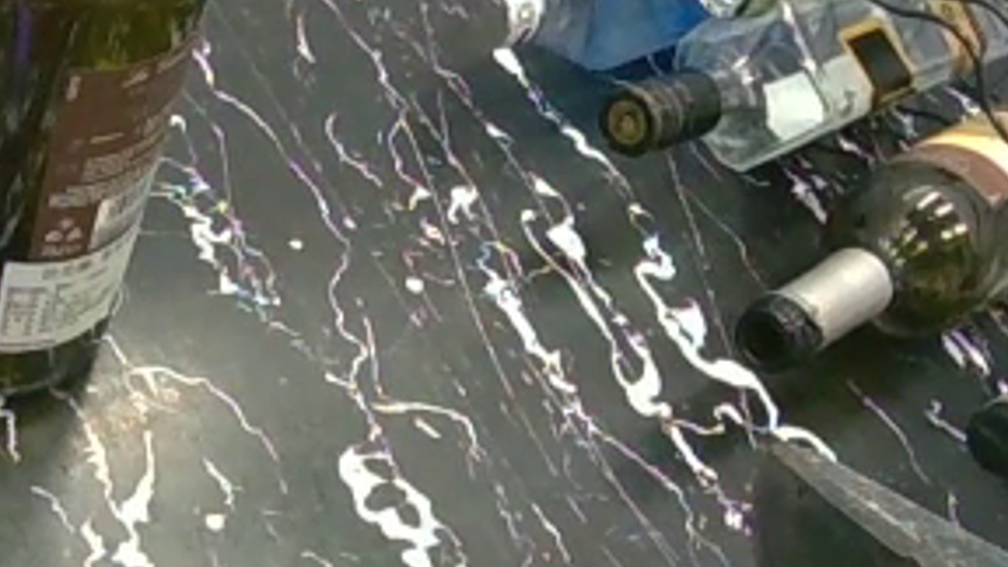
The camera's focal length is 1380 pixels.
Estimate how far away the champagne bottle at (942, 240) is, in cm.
56.5
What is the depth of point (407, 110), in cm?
59.6
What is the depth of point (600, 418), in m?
0.531
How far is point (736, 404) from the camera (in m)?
0.558
